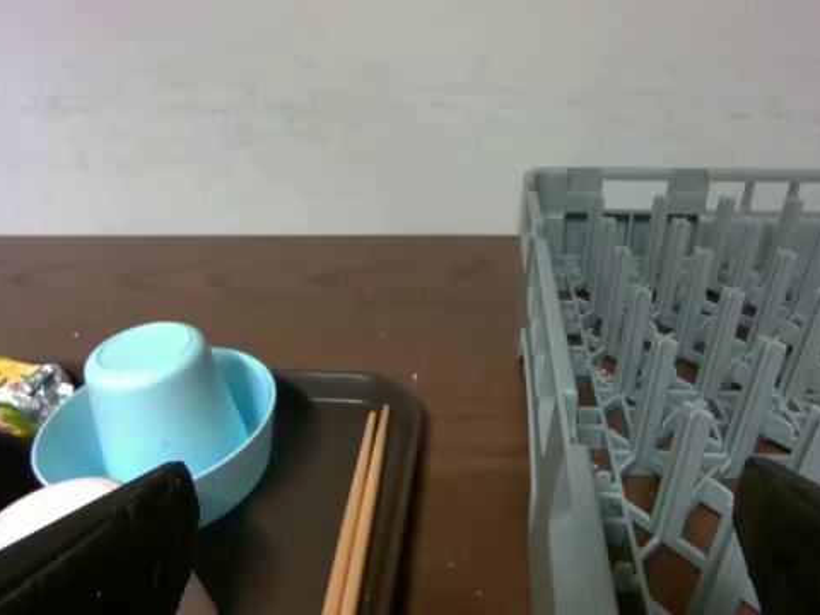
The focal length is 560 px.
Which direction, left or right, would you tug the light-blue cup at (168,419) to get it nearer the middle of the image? right
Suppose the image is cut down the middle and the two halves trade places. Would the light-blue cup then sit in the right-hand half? yes
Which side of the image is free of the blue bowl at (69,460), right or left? right
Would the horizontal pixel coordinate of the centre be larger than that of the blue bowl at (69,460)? yes
